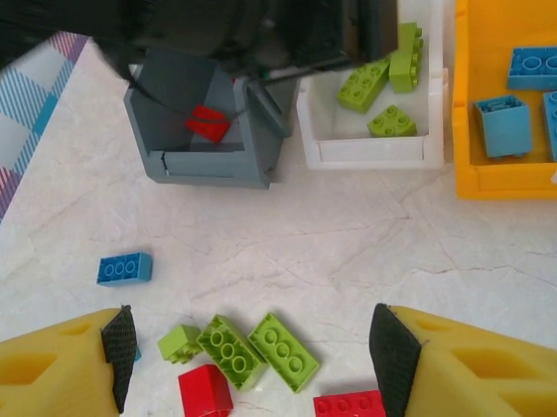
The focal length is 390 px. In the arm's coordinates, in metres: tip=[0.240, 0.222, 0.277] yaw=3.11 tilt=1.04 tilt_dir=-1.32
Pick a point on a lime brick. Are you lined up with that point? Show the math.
Lime brick: at (392, 123)
Spot straight below the gripper: (400, 377)
Gap right in the image ~ 0.037 m (measured parallel to the ground, though from here the point appears left of the landing spot)
Gap up in the image ~ 0.212 m
Image right, in the arm's axes = (cos(yaw), sin(yaw)) = (cos(3.11), sin(3.11)) = (-1.000, 0.032)
Image up, in the arm's axes = (-sin(yaw), cos(yaw)) = (-0.032, -1.000)
Move = gap right * image right + gap up * image up = 0.037 * (-1.000, 0.032) + 0.212 * (-0.032, -1.000) = (-0.044, -0.211) m
New position = tip + move = (0.240, 0.222) + (-0.044, -0.211) = (0.196, 0.011) m
Length of the move = sqrt((-0.044)**2 + (-0.211)**2) = 0.216 m
Lined up (within 0.02 m)? 0.216 >= 0.02, so no
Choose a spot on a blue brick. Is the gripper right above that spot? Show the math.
Blue brick: at (129, 268)
Spot straight below the gripper: (400, 377)
Gap right in the image ~ -0.273 m
Gap up in the image ~ 0.119 m
Image right, in the arm's axes = (cos(yaw), sin(yaw)) = (cos(3.11), sin(3.11)) = (-1.000, 0.032)
Image up, in the arm's axes = (-sin(yaw), cos(yaw)) = (-0.032, -1.000)
Move = gap right * image right + gap up * image up = -0.273 * (-1.000, 0.032) + 0.119 * (-0.032, -1.000) = (0.269, -0.128) m
New position = tip + move = (0.240, 0.222) + (0.269, -0.128) = (0.509, 0.094) m
Length of the move = sqrt(0.269**2 + (-0.128)**2) = 0.298 m
Lined up (within 0.02 m)? 0.298 >= 0.02, so no
